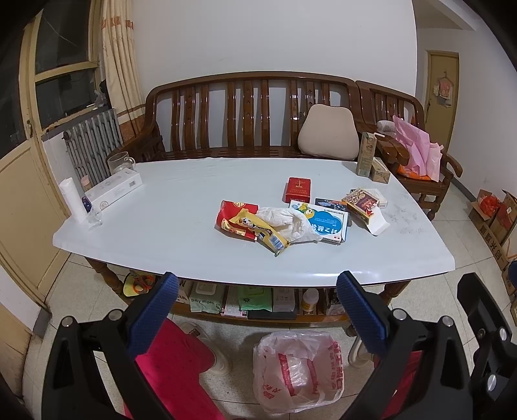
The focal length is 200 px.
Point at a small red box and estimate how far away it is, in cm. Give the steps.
Position in the image: (299, 187)
Edge pixels: (286, 190), (310, 190)
Size in the image = 310 - 286 = 24 px
Real size ≈ 5.6 cm
Distance from the camera = focal length × real size / size in the image = 200 × 5.6 / 24 = 46.7 cm
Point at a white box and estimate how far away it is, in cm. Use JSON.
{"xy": [126, 180], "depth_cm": 50.4}
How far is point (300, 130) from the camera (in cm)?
131.3
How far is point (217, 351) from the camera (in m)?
0.575
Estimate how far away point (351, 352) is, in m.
0.561
